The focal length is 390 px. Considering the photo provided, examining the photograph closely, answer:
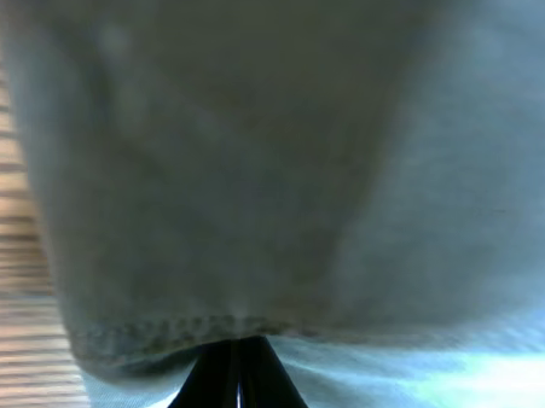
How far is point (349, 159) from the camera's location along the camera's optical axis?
0.277 ft

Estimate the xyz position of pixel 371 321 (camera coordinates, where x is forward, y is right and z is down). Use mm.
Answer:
(101, 25, 30)

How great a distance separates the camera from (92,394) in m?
0.099

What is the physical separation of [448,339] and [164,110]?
0.305 ft

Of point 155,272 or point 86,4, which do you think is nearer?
point 86,4

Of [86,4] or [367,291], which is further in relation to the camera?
[367,291]

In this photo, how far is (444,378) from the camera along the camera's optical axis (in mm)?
114

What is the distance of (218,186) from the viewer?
0.083 meters

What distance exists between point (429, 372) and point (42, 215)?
0.108 metres

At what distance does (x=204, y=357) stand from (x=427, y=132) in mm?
64

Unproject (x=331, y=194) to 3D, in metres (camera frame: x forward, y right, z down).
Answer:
(0.087, 0.013, -0.002)

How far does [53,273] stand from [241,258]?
4.3 cm

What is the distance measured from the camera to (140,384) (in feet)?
0.325

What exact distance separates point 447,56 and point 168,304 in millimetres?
80

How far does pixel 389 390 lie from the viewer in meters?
0.114

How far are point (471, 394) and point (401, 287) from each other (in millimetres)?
49

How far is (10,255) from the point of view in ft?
0.268

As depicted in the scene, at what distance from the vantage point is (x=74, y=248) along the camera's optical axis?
8.3 cm

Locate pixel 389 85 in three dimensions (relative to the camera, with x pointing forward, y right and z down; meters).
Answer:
(0.079, 0.023, -0.024)

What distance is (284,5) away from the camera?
7.1 cm
